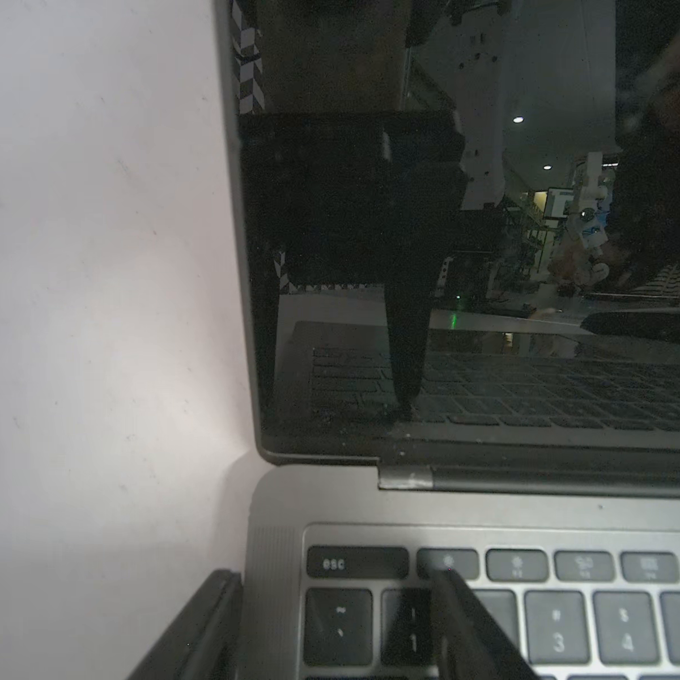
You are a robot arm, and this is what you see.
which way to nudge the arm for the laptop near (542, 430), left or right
right
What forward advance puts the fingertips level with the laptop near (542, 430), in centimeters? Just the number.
3.5
